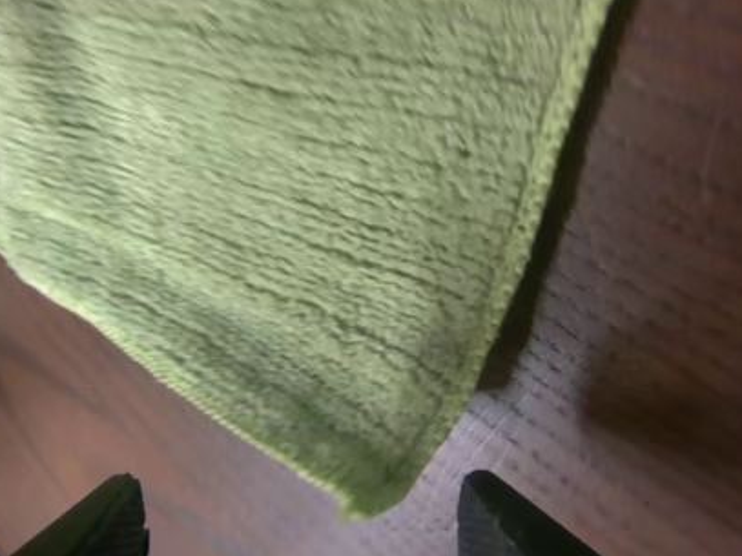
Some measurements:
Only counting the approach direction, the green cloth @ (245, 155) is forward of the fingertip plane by 0.06 meters.
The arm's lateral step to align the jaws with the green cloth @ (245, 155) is 0.01 meters to the left.
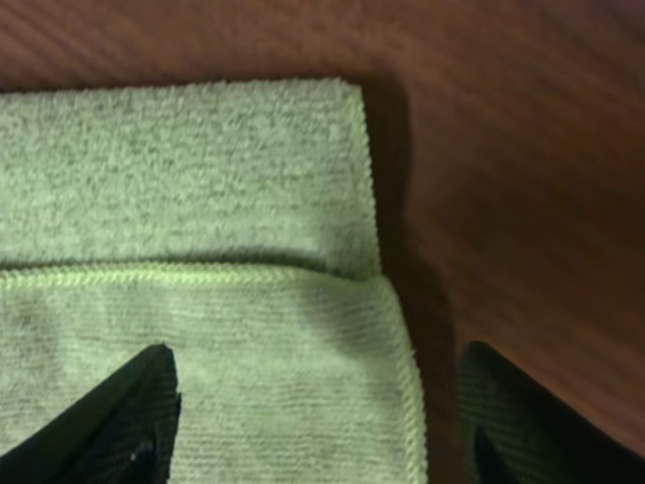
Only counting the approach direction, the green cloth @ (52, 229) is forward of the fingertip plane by 0.06 meters.
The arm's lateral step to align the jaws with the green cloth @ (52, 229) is 0.07 meters to the left.
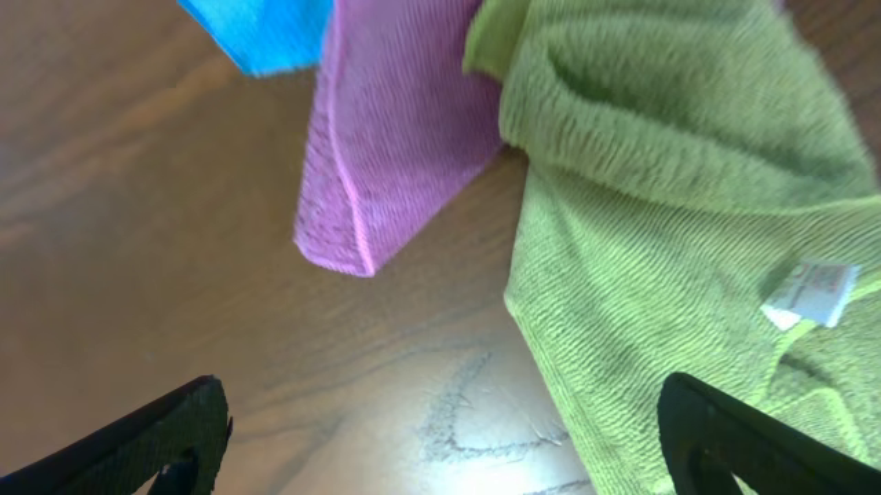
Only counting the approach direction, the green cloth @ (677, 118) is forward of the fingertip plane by 0.08 meters.
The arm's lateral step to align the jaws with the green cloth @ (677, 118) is 0.08 meters to the right.
